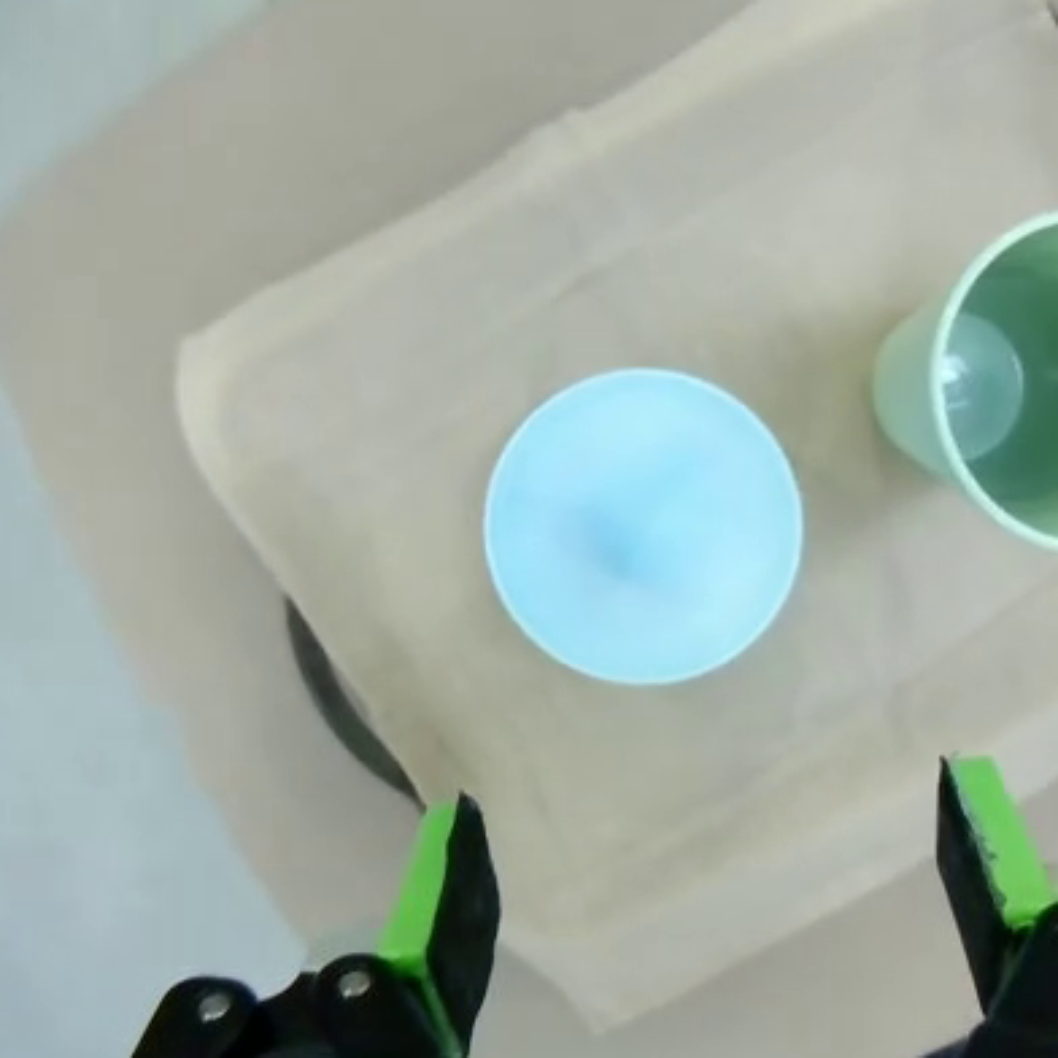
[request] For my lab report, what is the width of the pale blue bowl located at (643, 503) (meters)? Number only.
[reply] 0.119
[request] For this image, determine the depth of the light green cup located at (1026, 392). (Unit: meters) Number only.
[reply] 0.367
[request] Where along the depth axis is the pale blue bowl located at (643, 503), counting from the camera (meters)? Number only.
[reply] 0.362
